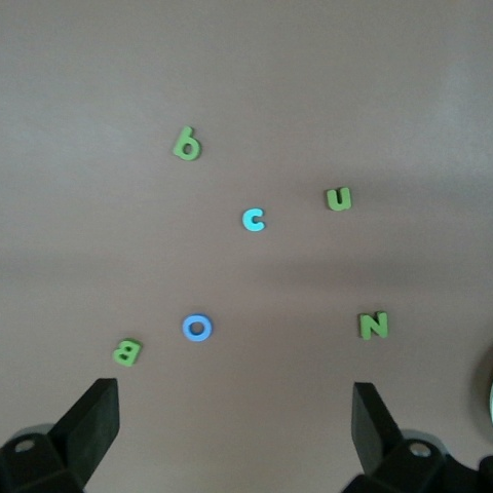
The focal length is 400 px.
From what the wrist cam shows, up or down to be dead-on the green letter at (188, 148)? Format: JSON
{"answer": "up"}
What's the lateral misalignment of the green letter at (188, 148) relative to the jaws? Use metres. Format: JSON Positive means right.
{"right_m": -0.07}
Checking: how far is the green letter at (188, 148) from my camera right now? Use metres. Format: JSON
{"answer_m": 0.42}
